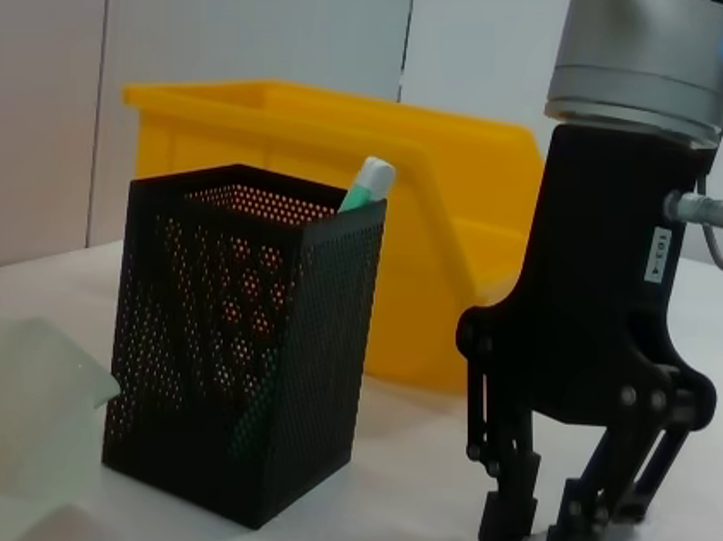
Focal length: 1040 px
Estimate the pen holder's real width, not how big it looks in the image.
3.8 in
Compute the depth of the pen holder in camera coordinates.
14.0 in
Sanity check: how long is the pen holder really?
5.3 in
